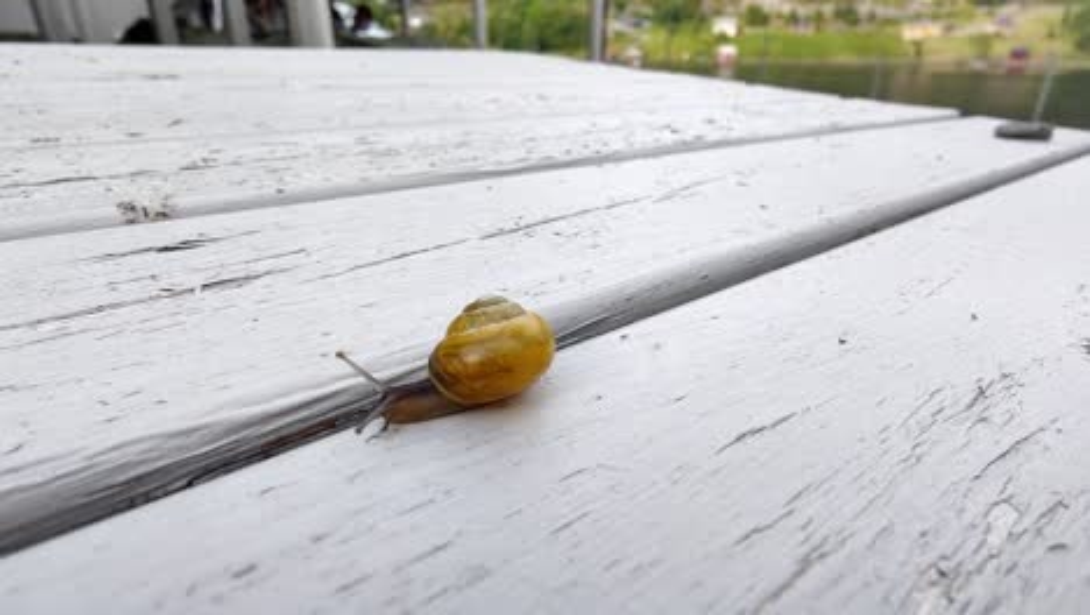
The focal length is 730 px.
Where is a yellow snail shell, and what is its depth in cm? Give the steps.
Position in the image: (490, 352)
Edges: (434, 383), (546, 322)
Size in pixels = √((546 - 434)² + (383 - 322)²) = 128 px
Physical size ≈ 1.9 cm
Distance = focal length × physical size / size in pixels = 730 × 1.9 / 128 = 10.8 cm
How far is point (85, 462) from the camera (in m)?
0.100
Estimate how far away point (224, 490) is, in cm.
10.0
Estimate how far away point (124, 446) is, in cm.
10.2
